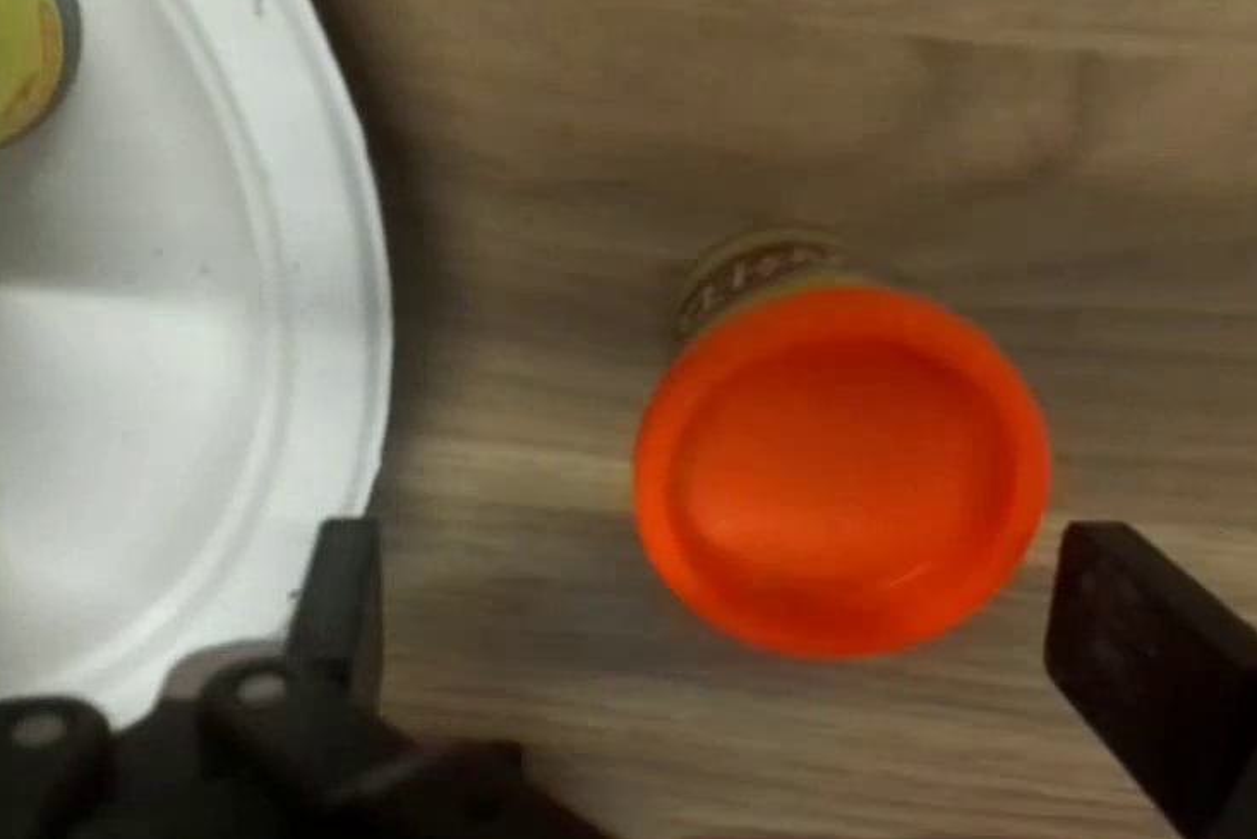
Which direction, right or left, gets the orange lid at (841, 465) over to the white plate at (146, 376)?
left
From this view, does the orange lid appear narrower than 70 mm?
yes
